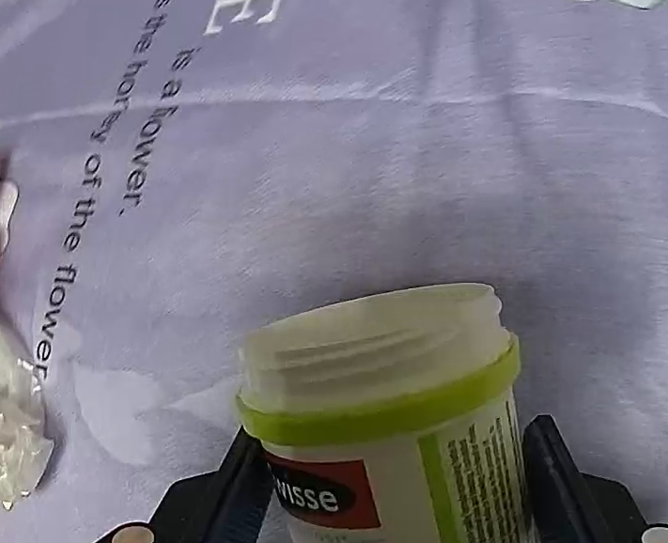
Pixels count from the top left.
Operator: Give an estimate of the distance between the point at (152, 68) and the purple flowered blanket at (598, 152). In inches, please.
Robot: My estimate is 7.9 inches.
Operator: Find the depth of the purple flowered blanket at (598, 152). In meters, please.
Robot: Roughly 0.161 meters from the viewpoint.
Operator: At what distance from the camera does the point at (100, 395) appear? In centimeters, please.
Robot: 20.3 centimeters, roughly.
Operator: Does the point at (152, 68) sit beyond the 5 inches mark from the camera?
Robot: yes
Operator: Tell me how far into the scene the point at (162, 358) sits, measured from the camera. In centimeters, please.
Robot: The point at (162, 358) sits about 19.7 centimeters away.
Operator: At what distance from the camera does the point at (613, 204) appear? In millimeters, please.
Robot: Its depth is about 154 millimeters.
